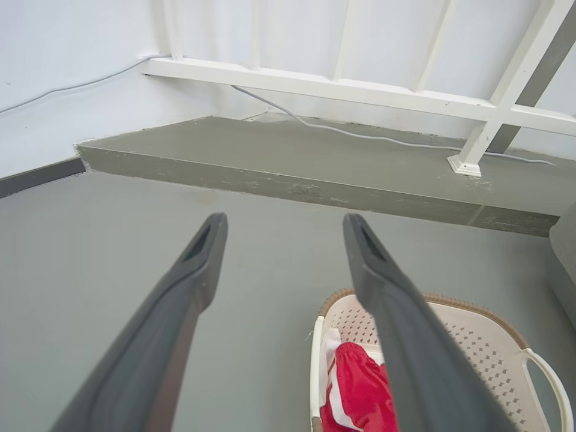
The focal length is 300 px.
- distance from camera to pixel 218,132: 32.6 inches
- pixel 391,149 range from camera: 34.0 inches
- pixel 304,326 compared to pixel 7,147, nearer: pixel 304,326
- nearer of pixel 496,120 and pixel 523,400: pixel 523,400
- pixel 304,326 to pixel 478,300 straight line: 14.4 inches
